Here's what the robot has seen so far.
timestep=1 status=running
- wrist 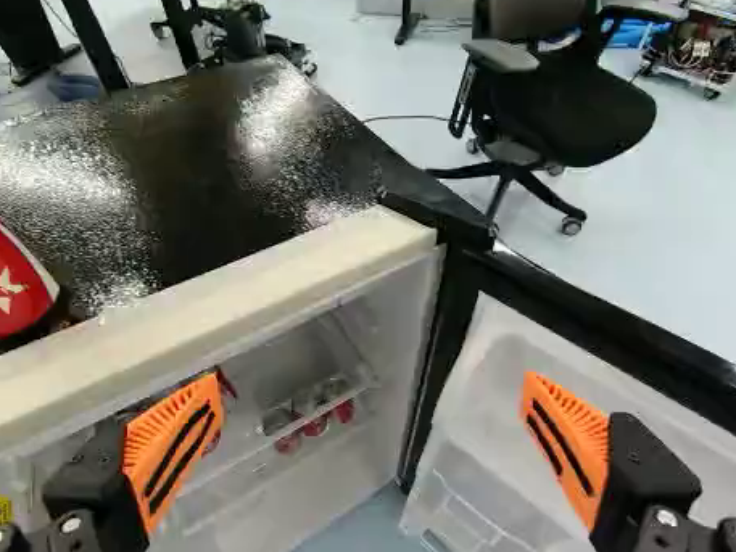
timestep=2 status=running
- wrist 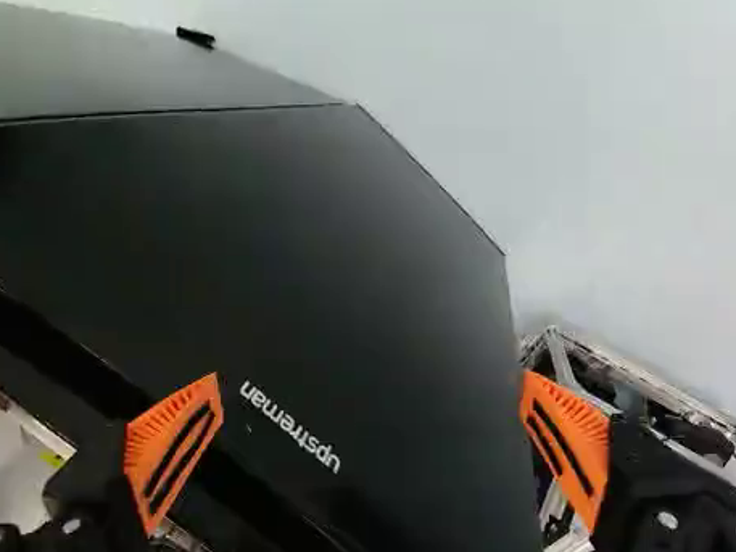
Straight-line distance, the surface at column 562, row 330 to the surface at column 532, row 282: 12.7 centimeters.
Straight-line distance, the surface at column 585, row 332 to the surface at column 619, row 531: 90.6 centimeters.
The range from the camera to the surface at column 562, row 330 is 82.9 centimeters.
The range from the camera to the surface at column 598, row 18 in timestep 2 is 67.7 centimeters.
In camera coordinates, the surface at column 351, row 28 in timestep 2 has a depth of 78.6 centimeters.
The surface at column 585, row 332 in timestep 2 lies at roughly 89.8 centimeters from the camera.
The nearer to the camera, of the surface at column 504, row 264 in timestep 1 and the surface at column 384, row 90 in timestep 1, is the surface at column 504, row 264 in timestep 1.
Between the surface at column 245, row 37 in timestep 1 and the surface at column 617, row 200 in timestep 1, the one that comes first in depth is the surface at column 617, row 200 in timestep 1.
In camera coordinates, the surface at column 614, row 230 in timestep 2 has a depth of 79.9 centimeters.
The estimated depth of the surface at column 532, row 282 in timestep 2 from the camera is 88.6 centimeters.
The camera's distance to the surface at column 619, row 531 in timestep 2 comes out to 10.8 centimeters.
